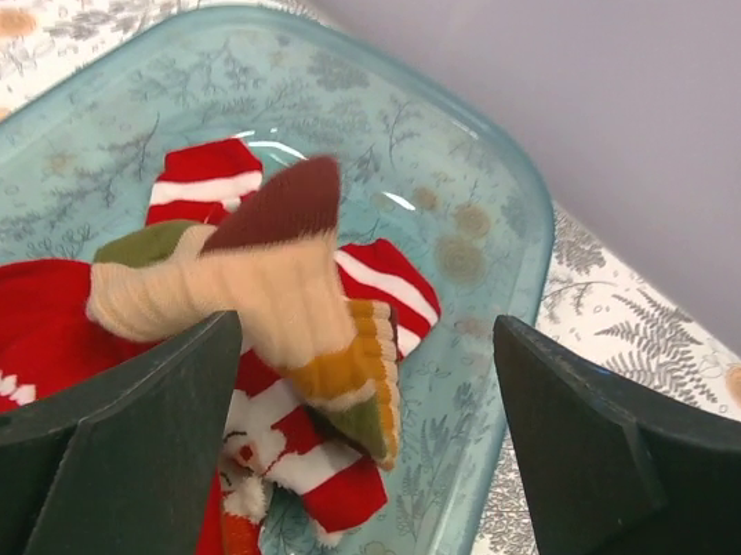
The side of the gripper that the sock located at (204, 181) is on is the left.
